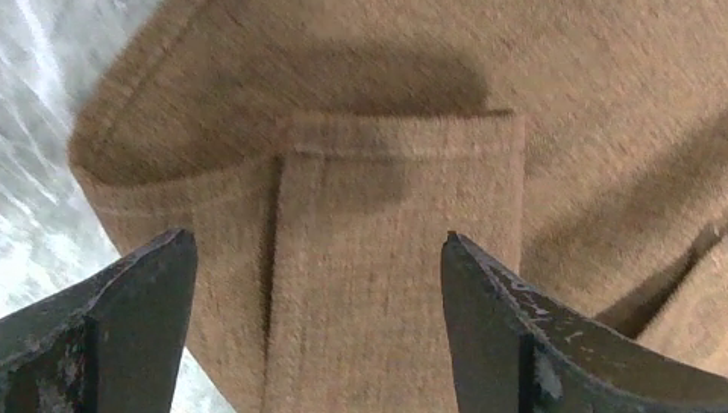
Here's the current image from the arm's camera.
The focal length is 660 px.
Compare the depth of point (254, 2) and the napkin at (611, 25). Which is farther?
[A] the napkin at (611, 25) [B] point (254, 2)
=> [A]
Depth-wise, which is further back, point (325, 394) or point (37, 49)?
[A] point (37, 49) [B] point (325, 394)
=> [B]
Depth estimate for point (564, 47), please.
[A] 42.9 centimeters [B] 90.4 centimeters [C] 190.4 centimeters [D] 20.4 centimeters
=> [D]
